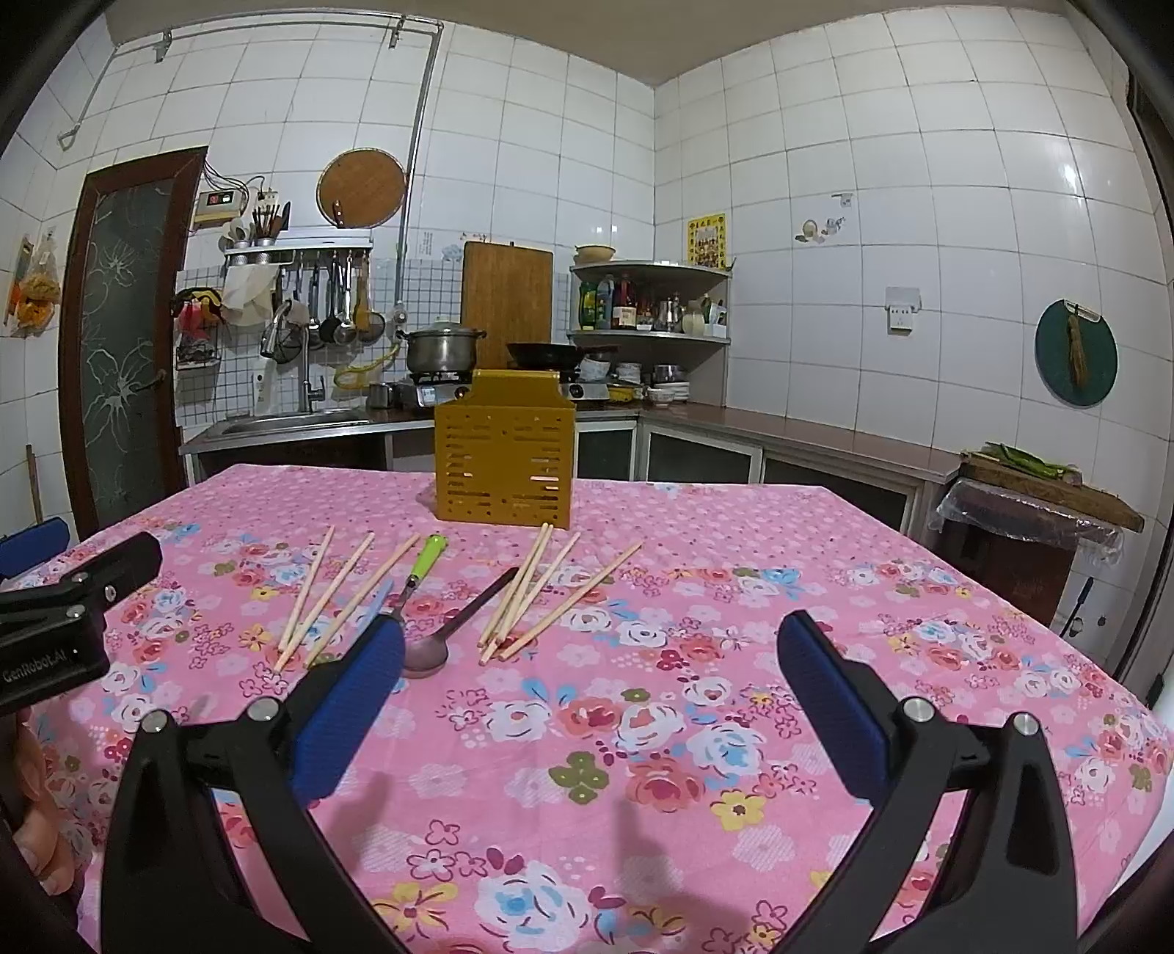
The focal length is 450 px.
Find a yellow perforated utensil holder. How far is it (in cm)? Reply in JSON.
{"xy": [507, 439], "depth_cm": 47.3}
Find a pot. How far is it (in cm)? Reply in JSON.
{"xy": [438, 349], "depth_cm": 138.2}
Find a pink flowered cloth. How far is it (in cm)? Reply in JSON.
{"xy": [629, 787], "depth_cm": 17.4}
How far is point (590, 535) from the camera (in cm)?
47.5
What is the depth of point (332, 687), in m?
0.07
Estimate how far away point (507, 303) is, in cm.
184.7
